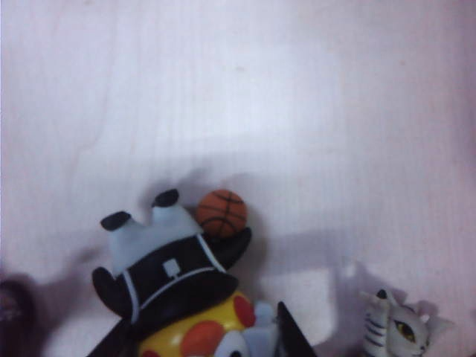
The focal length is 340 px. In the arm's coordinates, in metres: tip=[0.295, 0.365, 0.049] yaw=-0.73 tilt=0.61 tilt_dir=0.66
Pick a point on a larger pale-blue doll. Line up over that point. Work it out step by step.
Larger pale-blue doll: at (175, 275)
Spot straight below the gripper: (210, 309)
Gap right in the image ≈ -0.009 m
Gap up in the image ≈ 0.012 m
Image right, in the arm's axes = (cos(yaw), sin(yaw)) = (cos(-0.73), sin(-0.73)) = (0.745, -0.667)
Image up, in the arm's axes = (-sin(yaw), cos(yaw)) = (0.667, 0.745)
Move = gap right × image right + gap up × image up = -0.009 × (0.745, -0.667) + 0.012 × (0.667, 0.745) = (0.001, 0.015) m
Target = tip + move = (0.295, 0.365) + (0.001, 0.015) = (0.296, 0.380) m
Length of the move = √(0.001² + 0.015²) = 0.015 m
Already lined up (within 0.02 m)? 0.015 < 0.02, so yes
